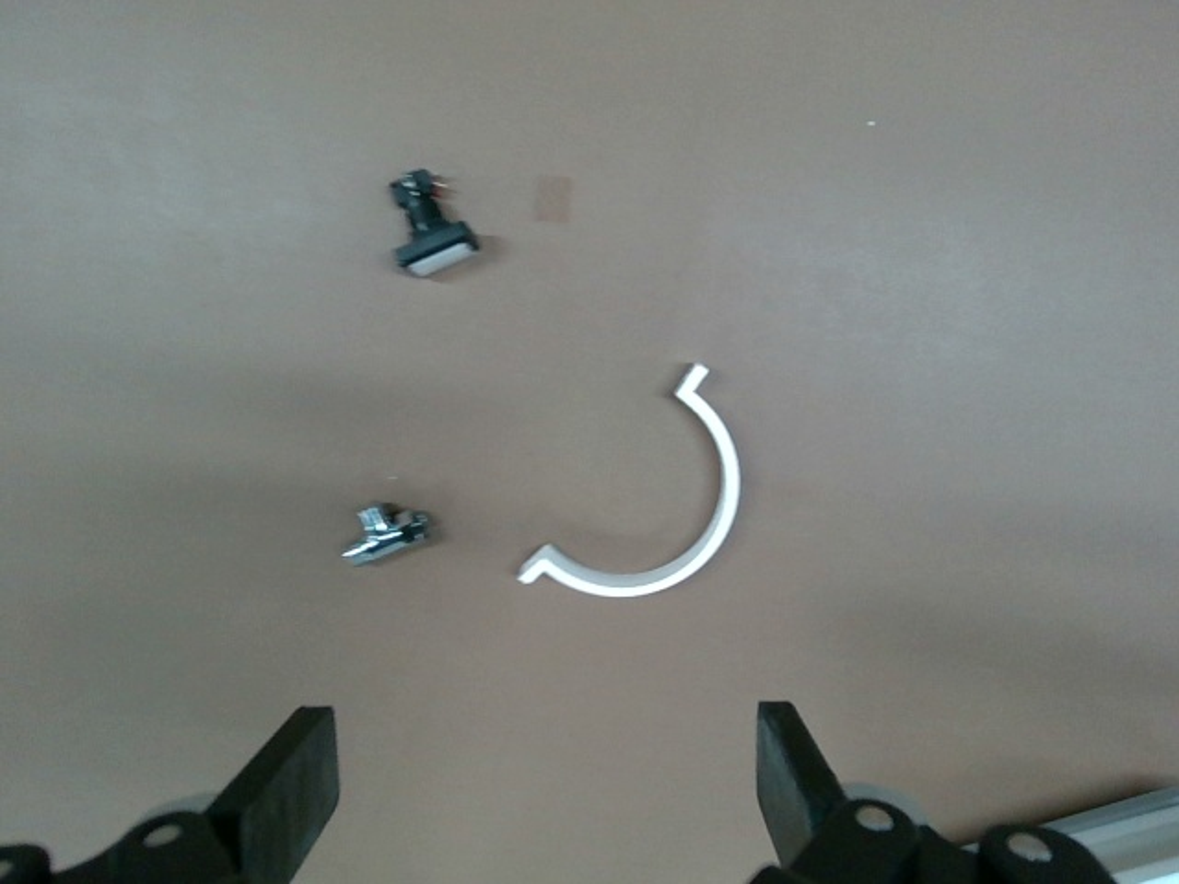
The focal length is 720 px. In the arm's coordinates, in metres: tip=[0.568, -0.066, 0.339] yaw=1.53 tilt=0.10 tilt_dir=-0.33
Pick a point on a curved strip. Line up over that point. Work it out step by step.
Curved strip: pixel (549, 562)
Going straight down, the gripper lands at: (594, 451)
Gap right in the image ≈ -0.032 m
Gap up in the image ≈ -0.076 m
Image right, in the arm's axes = (cos(yaw), sin(yaw)) = (cos(1.53), sin(1.53)) = (0.041, 0.999)
Image up, in the arm's axes = (-sin(yaw), cos(yaw)) = (-0.999, 0.041)
Move = gap right · image right + gap up · image up = -0.032 · (0.041, 0.999) + (-0.076) · (-0.999, 0.041) = (0.075, -0.035) m
Target = tip + move = (0.568, -0.066) + (0.075, -0.035) = (0.643, -0.101) m
Length of the move = √(0.075² + (-0.035)²) = 0.083 m
Lined up before moving (within 0.02 m)? 0.083 ≥ 0.02, so no
